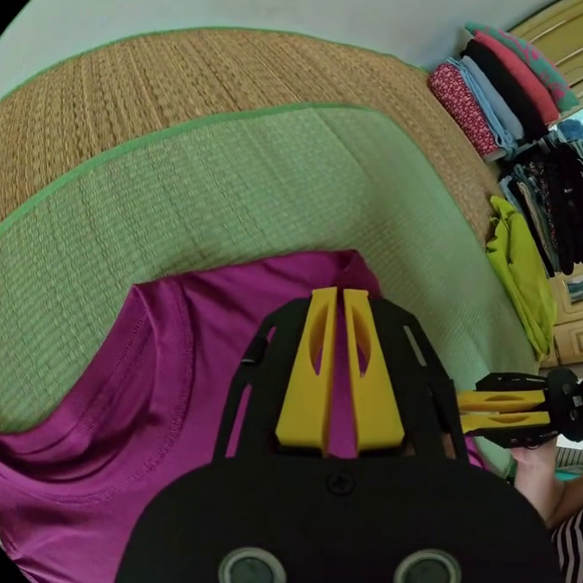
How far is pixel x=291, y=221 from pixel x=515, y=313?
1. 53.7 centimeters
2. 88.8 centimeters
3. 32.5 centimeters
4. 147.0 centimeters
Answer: 1. 53.7 centimeters
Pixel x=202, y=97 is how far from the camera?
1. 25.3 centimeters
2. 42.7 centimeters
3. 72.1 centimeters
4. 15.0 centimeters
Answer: 1. 25.3 centimeters
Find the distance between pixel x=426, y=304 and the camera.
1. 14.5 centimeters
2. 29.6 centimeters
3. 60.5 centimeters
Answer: 2. 29.6 centimeters
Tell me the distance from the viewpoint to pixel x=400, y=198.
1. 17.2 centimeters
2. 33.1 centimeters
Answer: 2. 33.1 centimeters
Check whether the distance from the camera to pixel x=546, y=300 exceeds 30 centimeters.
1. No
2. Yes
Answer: 2. Yes
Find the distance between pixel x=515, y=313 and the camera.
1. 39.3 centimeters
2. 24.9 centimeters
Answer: 1. 39.3 centimeters
